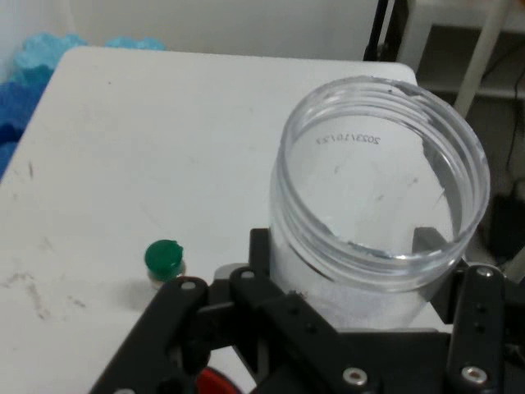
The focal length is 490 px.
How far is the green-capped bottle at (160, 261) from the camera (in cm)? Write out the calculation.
Real size ≈ 3.7 cm
Edge pixels: (144, 261), (183, 261)
Size in pixels = 183 − 144 = 39 px
Distance = focal length × real size ÷ size in pixels = 490 × 3.7 ÷ 39 = 46.5 cm
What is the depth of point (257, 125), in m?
0.752
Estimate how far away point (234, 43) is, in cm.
120.1
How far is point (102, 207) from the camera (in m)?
0.647
